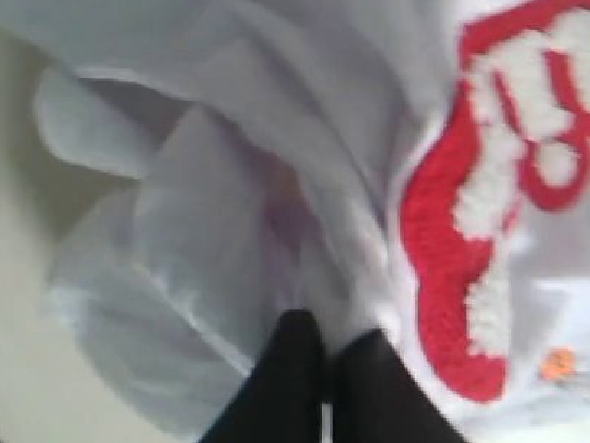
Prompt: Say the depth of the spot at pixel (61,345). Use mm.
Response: 285 mm

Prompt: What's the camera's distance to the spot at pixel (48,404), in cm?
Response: 29.6 cm

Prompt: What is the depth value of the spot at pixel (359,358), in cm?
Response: 9.9 cm

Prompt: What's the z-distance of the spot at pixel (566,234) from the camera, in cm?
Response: 27.5 cm

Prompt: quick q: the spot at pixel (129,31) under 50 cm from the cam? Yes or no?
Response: Yes

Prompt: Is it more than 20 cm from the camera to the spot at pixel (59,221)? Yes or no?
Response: Yes

